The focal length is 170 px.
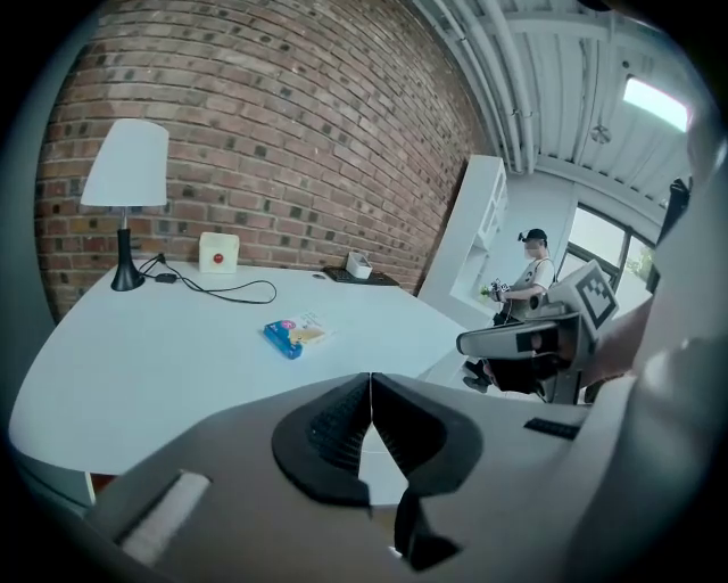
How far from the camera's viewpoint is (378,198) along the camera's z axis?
32.72 inches

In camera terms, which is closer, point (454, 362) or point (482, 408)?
point (482, 408)

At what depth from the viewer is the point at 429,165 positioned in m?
0.950

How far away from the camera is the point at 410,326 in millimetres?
565

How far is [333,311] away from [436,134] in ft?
4.122

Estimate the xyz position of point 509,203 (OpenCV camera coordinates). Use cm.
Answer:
(182.3, -112.5, 173.0)

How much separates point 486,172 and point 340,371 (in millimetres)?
1619

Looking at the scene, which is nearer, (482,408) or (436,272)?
(482,408)

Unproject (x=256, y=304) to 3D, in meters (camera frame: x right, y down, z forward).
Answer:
(-0.279, 0.037, 0.384)

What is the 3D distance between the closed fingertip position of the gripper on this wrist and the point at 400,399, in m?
0.031

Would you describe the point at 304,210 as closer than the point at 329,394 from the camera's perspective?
No

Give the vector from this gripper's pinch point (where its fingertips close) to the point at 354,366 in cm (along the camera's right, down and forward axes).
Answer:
(-3.6, 9.6, 20.8)

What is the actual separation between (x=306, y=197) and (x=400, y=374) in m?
0.682

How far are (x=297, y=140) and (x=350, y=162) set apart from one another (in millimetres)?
246

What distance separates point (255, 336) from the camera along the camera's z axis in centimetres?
29.1

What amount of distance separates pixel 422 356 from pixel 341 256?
62.1 centimetres

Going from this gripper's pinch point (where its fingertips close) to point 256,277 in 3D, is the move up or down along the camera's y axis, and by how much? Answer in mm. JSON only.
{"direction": "up", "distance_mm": 95}

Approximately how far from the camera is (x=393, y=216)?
37.68 inches

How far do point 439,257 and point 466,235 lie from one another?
0.281 m

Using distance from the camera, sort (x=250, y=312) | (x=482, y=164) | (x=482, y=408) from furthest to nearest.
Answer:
(x=482, y=164) → (x=250, y=312) → (x=482, y=408)

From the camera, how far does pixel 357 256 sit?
2.931 ft

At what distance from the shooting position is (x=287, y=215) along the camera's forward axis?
59.6 centimetres

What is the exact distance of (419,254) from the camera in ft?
4.343

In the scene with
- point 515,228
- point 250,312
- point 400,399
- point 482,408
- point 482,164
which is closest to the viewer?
point 482,408

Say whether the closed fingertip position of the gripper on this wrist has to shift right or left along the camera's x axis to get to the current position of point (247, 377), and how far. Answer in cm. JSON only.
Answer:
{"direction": "left", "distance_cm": 19.0}

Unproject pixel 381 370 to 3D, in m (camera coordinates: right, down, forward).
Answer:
(0.026, 0.164, 0.329)

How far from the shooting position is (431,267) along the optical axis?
4.575 feet
